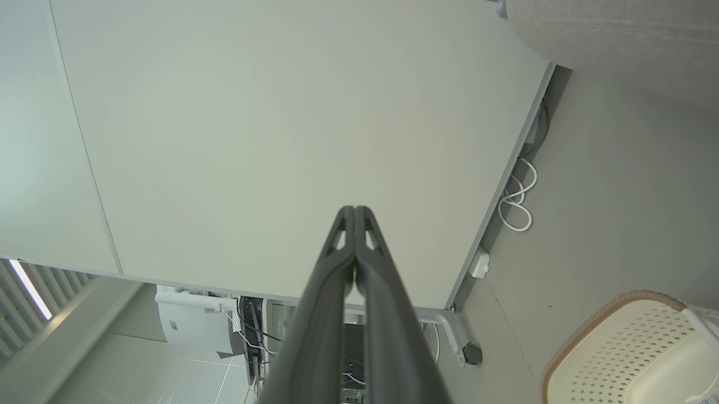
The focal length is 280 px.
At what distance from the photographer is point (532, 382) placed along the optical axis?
64.6 centimetres

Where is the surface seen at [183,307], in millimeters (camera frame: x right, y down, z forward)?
(-750, 465, 1172)

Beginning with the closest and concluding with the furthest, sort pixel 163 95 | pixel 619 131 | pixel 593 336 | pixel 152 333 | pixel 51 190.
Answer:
pixel 593 336 → pixel 619 131 → pixel 163 95 → pixel 51 190 → pixel 152 333

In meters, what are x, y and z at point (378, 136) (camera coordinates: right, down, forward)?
(0.055, -0.166, 0.707)

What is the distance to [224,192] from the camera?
0.784 metres

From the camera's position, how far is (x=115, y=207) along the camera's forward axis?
80.7cm

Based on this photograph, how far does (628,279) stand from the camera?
464 mm

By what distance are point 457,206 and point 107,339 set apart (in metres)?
3.540

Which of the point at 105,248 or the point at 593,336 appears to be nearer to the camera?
the point at 593,336

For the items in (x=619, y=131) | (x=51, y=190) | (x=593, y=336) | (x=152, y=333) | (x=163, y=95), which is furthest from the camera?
(x=152, y=333)

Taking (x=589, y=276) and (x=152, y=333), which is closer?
(x=589, y=276)

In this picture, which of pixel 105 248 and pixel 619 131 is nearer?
pixel 619 131

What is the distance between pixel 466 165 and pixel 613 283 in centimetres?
40.2

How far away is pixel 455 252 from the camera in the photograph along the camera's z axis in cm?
89.7

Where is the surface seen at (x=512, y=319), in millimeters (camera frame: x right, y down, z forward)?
(436, 333, 756)

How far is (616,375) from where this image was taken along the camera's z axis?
407 mm

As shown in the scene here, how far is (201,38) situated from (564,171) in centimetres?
89.2

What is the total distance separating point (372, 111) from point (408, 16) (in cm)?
21.4

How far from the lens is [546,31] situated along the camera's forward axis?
29.3 centimetres

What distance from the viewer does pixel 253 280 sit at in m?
0.953

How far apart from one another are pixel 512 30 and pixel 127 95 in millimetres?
914

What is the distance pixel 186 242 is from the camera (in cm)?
87.3

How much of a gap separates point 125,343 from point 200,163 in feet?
9.862
